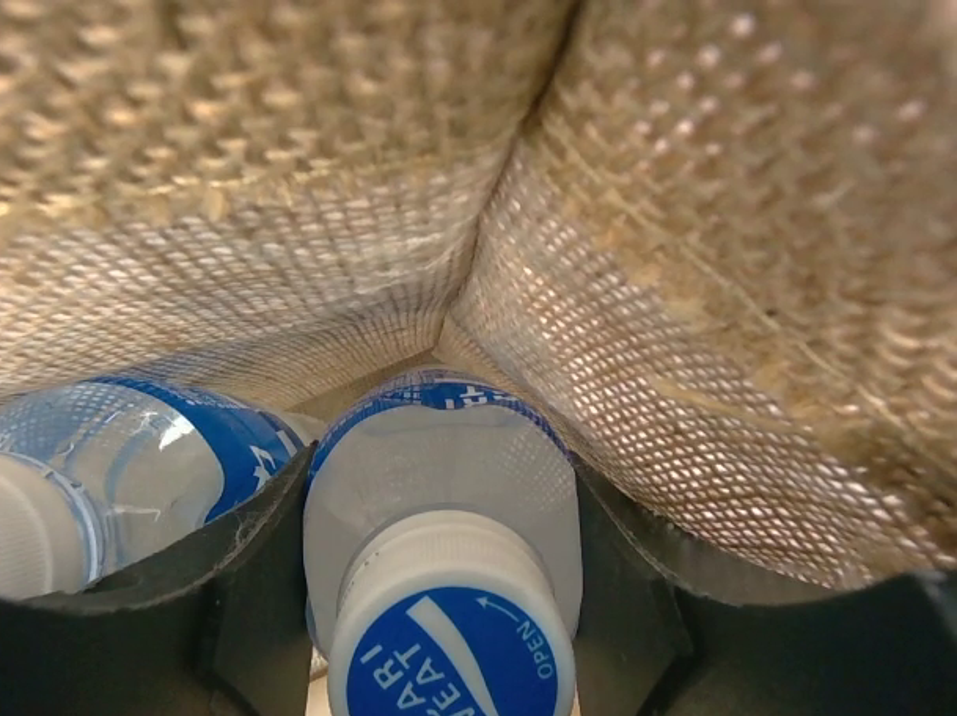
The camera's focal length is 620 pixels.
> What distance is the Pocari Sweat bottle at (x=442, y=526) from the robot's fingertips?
About 54 millimeters
